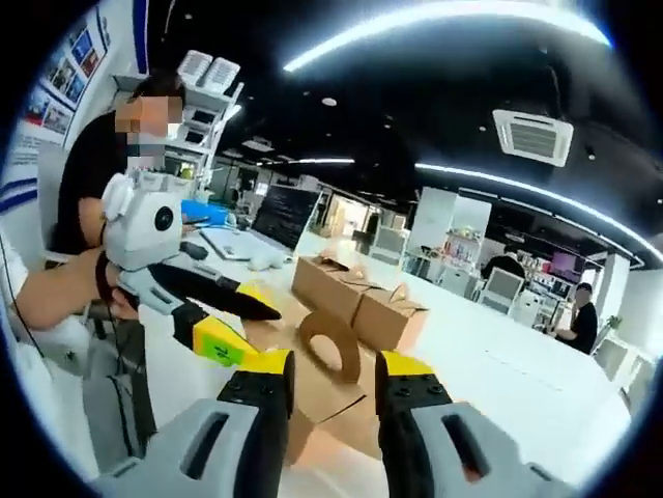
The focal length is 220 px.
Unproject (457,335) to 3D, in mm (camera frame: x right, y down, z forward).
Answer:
(324, 226, 480)

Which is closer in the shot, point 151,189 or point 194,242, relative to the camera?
point 194,242

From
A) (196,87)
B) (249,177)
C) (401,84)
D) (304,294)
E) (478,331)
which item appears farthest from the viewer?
(249,177)

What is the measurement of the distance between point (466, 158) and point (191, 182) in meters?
4.032

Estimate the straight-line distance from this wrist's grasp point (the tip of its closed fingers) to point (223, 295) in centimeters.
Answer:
12.8

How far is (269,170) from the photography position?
18.353ft

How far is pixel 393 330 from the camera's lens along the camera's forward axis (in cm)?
32.5

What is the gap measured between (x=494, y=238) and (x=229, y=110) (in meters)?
5.925

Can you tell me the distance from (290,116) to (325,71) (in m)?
1.781

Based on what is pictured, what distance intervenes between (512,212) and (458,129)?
341.6 cm

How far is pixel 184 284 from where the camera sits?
165mm

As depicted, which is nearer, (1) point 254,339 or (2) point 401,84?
(1) point 254,339

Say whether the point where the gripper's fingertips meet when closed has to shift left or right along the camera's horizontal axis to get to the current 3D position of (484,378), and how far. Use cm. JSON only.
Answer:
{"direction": "right", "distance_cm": 27.5}

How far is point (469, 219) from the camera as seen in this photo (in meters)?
3.609

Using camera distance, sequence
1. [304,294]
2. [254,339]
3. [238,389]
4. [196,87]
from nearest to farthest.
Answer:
[238,389] → [254,339] → [304,294] → [196,87]

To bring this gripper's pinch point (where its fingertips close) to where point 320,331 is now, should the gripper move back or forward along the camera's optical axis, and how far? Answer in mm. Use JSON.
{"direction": "forward", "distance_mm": 36}

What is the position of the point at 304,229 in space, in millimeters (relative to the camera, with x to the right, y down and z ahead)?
(-106, -69, 737)

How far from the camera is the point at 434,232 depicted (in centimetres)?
484.1

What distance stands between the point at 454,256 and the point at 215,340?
4.159 m

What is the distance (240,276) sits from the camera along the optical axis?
1.599ft

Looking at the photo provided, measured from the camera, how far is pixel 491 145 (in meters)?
2.300

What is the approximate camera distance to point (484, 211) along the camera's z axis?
3.432 m

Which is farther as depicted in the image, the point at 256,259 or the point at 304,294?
the point at 256,259

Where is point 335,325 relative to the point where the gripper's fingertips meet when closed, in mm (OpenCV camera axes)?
(-11, 0, 27)

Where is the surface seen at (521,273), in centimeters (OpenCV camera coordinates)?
(221.1, 27.6, 187.0)

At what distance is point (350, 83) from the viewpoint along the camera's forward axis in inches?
89.61

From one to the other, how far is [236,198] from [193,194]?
4064 millimetres
